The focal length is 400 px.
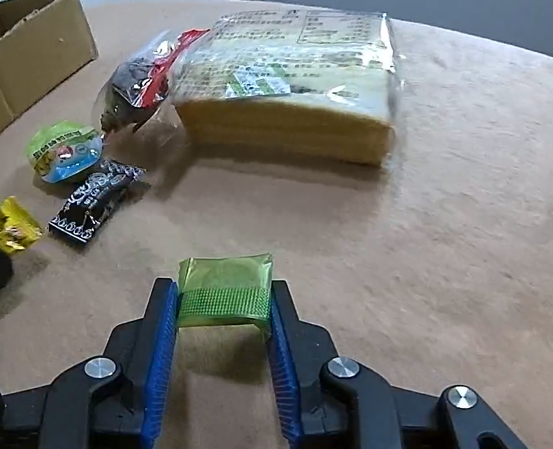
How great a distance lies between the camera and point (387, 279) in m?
0.143

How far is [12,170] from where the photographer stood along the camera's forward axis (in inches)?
7.99

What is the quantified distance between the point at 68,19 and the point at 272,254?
24.8 cm

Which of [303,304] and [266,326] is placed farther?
[303,304]

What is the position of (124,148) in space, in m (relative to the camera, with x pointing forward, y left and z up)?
(0.205, 0.083, 0.041)

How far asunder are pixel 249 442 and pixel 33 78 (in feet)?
0.906

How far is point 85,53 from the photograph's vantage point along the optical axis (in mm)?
278

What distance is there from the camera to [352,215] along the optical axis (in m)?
0.164

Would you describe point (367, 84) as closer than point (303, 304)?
No

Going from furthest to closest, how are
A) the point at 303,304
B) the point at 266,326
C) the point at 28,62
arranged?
the point at 28,62, the point at 303,304, the point at 266,326

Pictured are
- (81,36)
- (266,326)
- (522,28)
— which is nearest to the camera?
(266,326)

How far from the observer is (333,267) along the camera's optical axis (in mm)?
148

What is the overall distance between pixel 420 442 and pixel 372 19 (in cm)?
19.3

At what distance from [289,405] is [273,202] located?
10.5 centimetres

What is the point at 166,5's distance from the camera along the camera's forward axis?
0.346 metres

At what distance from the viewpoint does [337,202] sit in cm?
17.0

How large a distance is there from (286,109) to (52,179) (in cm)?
12.1

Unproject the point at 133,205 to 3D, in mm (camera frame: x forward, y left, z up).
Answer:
(177, 66, 8)

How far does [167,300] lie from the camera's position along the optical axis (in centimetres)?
10.6

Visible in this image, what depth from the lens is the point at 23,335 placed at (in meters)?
0.133

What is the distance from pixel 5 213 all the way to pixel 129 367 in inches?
4.20

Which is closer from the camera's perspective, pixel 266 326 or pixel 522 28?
pixel 266 326

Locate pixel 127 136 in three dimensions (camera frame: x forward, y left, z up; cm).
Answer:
(21.2, 8.4, 5.0)
